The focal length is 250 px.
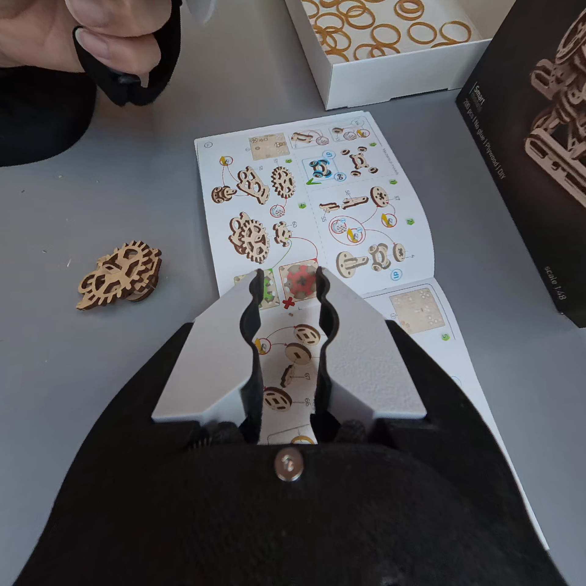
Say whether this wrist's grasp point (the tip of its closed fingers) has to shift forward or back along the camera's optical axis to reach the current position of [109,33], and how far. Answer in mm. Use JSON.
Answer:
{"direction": "back", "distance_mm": 37}

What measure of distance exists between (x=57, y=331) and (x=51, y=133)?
146 millimetres

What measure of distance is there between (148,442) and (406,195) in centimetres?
18.6

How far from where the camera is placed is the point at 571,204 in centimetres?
14.4

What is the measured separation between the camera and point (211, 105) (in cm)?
20.5

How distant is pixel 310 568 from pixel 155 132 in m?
0.258

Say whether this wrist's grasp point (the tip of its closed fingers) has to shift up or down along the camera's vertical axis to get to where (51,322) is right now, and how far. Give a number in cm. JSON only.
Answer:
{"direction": "down", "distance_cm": 3.2}

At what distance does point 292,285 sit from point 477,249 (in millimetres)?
135

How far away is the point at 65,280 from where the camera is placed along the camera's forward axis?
162 mm

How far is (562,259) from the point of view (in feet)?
0.504

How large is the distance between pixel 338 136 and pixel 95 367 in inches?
9.15

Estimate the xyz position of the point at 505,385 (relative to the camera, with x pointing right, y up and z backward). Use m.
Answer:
(0.129, -0.056, -0.149)

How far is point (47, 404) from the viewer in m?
0.142

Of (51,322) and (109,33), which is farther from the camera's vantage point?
(51,322)

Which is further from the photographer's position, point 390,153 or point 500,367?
point 390,153

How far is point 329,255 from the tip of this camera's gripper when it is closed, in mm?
27

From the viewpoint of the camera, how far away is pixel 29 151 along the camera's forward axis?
180 millimetres

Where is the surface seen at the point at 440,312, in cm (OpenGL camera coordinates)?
(9.5, -1.2, -15.8)

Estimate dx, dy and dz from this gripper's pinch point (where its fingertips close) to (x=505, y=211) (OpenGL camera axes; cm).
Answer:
(15.9, 4.7, -2.9)

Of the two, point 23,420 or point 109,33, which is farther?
point 23,420

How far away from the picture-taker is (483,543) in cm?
4.0

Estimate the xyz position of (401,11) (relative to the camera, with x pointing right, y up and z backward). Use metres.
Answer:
(0.106, 0.274, -0.239)

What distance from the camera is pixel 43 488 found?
13.1cm

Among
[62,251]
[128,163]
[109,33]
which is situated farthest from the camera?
[128,163]

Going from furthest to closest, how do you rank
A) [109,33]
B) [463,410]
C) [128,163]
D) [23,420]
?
[128,163] > [23,420] > [109,33] > [463,410]

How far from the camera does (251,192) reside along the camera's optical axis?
0.173 m

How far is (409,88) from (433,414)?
0.822 ft
